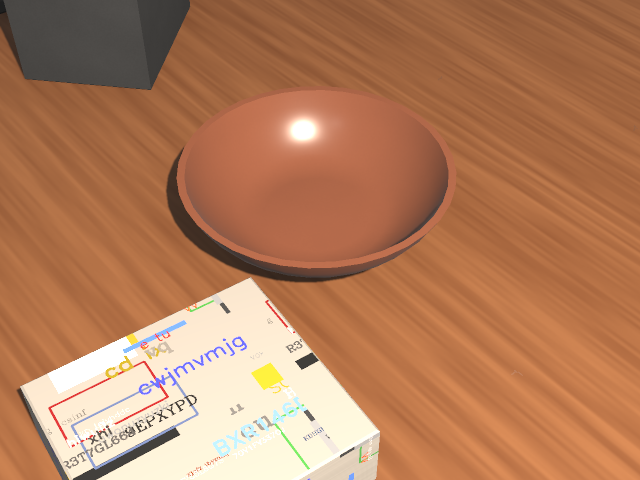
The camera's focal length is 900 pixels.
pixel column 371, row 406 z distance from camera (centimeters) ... 31.0
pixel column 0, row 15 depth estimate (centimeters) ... 49.0
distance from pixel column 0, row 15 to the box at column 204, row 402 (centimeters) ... 30.7
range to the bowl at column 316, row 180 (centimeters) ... 38.7
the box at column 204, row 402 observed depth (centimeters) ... 27.6
